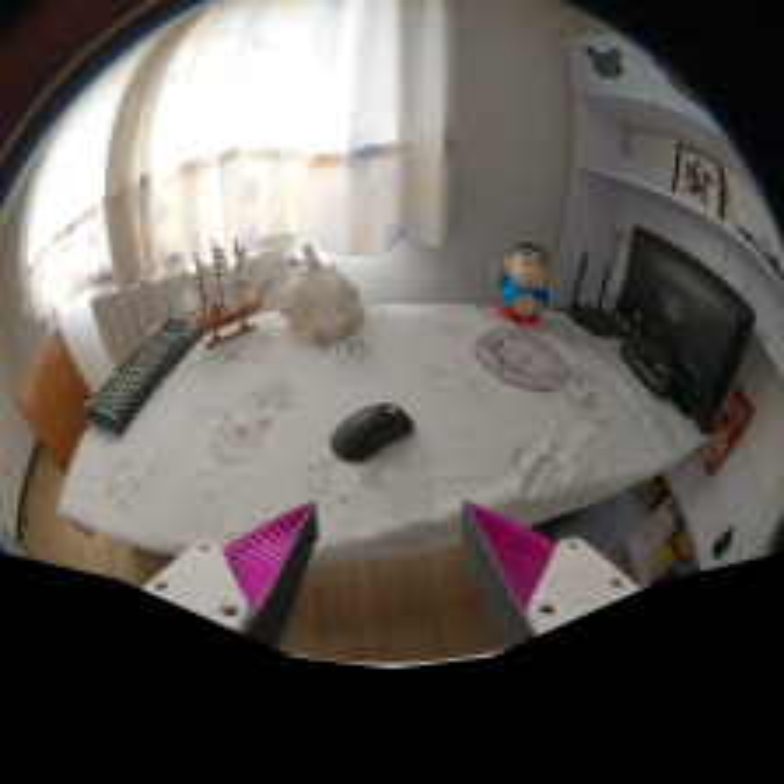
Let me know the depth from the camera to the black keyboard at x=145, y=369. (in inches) 18.3 inches.
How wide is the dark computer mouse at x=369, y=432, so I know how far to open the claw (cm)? 6.4 centimetres.
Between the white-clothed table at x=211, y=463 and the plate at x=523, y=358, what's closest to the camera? The white-clothed table.
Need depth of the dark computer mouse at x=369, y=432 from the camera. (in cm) 42.0 centimetres.
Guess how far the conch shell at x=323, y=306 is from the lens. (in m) 0.592 metres.
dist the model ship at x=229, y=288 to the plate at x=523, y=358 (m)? 0.657 metres.
